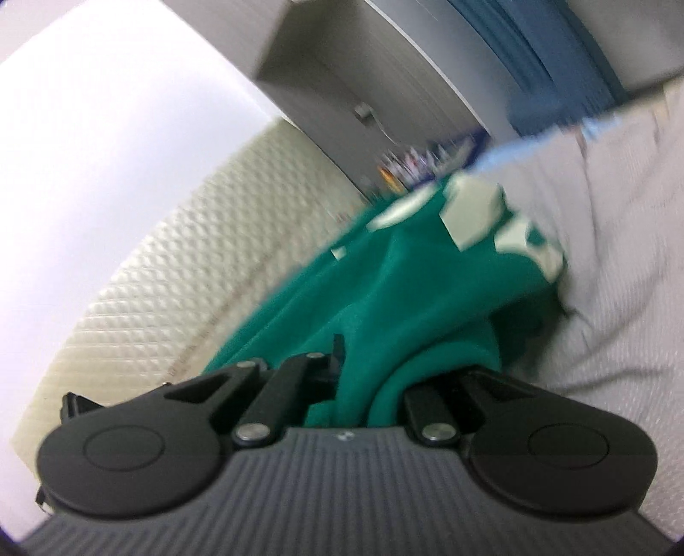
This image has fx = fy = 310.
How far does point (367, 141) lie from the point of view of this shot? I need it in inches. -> about 56.7 inches
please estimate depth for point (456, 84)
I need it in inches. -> about 46.1 inches
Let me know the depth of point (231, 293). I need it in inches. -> about 40.0 inches
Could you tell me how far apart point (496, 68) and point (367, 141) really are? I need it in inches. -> about 37.3 inches
